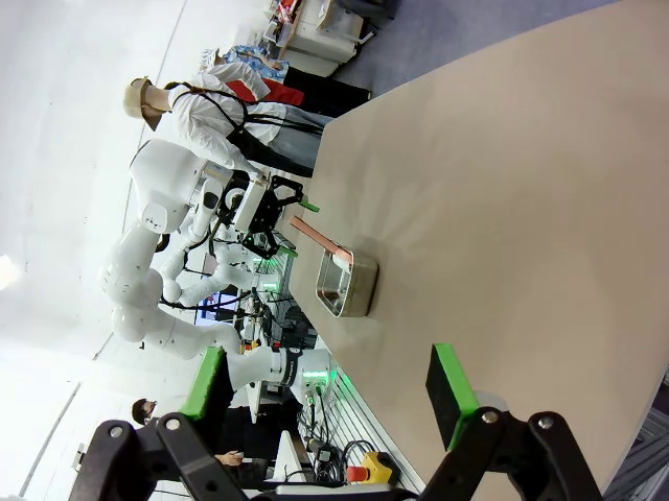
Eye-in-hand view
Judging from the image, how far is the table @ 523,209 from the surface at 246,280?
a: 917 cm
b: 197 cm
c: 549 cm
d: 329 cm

b

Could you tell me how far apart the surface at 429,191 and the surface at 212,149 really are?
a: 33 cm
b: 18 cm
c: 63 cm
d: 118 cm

d

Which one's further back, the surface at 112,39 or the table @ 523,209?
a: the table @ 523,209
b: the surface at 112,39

b

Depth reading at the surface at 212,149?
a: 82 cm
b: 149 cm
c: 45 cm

b

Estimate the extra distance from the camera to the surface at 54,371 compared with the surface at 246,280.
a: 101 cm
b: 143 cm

a

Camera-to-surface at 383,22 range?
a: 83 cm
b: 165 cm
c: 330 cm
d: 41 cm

c

